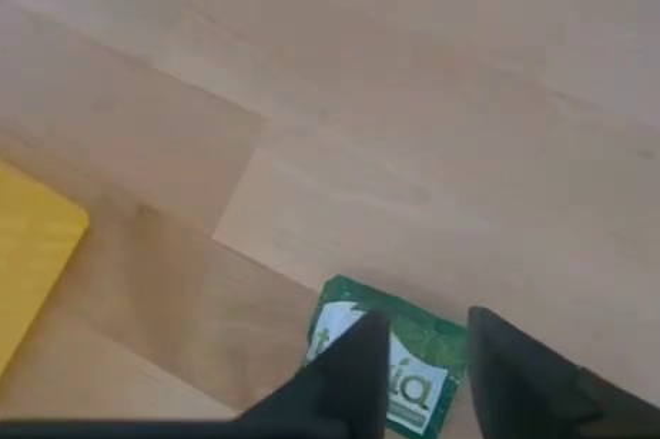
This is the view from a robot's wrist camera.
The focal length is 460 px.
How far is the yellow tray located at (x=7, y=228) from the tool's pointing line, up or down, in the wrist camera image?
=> Up: 0.017m.
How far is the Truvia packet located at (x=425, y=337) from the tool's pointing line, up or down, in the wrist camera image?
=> Down: 0.018m.
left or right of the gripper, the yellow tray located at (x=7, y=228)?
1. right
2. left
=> 2
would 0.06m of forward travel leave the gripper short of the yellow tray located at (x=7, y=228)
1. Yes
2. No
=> 2
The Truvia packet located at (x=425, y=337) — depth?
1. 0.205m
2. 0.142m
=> 2
